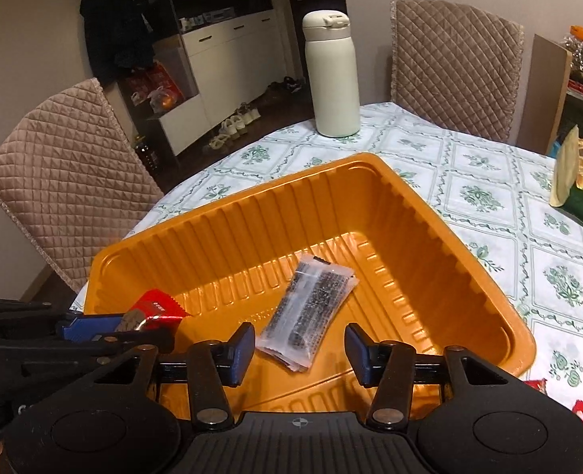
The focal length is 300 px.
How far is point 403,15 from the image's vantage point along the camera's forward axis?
70.5 cm

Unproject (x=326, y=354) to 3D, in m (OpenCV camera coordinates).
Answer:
(0.025, 0.084, 0.202)

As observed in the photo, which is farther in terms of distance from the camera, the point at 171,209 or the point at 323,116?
the point at 323,116

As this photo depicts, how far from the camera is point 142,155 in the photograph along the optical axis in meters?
1.911

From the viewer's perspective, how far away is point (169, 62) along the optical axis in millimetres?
1742

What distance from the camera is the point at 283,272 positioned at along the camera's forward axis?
262 mm

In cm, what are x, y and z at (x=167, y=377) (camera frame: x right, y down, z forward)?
(-3.9, 4.3, 8.0)

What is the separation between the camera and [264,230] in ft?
0.845

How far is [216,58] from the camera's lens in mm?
1941

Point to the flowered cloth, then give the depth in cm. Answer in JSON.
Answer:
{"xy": [481, 197], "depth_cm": 28.6}

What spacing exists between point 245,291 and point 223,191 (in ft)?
0.530

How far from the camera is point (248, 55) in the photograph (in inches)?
87.18

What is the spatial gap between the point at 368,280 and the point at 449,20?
0.915 metres

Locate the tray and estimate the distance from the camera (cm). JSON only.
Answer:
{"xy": [441, 237], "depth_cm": 17.7}

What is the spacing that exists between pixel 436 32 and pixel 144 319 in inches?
40.28

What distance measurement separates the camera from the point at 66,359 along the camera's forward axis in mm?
83

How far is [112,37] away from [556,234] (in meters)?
2.185

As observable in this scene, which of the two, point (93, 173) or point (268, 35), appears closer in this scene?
point (93, 173)

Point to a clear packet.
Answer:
(306, 313)

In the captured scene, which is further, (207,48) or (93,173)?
(207,48)
